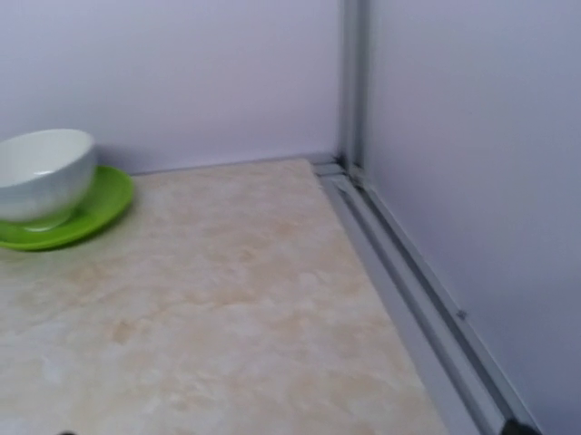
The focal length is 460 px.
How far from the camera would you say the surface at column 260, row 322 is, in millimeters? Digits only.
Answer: 300
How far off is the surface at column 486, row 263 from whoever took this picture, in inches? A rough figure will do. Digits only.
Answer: 12
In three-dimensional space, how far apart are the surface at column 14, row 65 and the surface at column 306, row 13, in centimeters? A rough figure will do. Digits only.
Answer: 31
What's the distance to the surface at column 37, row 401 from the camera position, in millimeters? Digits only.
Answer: 241
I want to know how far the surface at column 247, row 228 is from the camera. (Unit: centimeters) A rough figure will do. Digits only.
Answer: 40
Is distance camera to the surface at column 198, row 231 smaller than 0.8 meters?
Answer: yep
